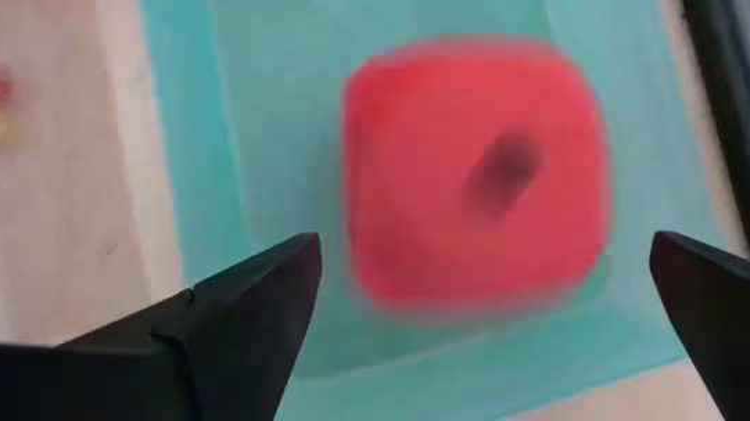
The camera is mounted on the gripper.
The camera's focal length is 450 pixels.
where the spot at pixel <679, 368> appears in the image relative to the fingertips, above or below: below
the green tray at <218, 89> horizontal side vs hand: left
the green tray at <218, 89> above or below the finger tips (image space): above
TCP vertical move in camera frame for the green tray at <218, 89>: up
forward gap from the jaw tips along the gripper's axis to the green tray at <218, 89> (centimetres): 11
